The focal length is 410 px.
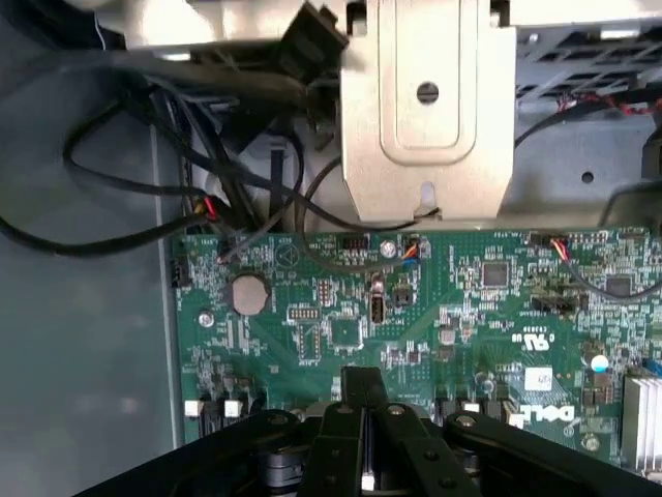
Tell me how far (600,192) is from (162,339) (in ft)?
0.77

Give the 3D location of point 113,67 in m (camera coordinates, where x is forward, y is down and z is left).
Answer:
(0.107, -0.049, 0.058)

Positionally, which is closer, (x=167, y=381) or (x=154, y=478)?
(x=154, y=478)

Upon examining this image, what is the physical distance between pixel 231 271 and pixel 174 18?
12.0 cm

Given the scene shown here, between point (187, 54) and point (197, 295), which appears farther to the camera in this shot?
point (197, 295)

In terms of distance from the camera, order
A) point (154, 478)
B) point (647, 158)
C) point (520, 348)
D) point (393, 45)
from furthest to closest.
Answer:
1. point (520, 348)
2. point (647, 158)
3. point (393, 45)
4. point (154, 478)

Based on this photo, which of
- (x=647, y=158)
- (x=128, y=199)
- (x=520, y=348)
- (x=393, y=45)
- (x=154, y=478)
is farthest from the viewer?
(x=520, y=348)

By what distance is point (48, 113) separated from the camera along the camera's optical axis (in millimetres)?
132

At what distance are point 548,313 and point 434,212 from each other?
118 mm

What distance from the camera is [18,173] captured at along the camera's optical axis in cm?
12.1

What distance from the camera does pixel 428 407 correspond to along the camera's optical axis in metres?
0.21

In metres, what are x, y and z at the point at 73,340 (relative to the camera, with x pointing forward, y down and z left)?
(0.143, 0.031, 0.091)

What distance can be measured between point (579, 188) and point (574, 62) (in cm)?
7.9

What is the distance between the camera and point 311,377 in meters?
0.21

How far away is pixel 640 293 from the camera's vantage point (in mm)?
180

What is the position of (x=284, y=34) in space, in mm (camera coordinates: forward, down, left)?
(111, -60, 12)

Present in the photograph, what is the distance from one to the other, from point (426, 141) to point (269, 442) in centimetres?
8.9

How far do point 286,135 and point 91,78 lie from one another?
0.09 m

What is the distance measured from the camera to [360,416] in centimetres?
10.4

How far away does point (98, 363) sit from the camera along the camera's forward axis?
15.6 centimetres

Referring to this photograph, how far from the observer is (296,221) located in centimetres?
21.3

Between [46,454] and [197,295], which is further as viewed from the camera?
[197,295]

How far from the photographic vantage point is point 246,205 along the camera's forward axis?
212 mm
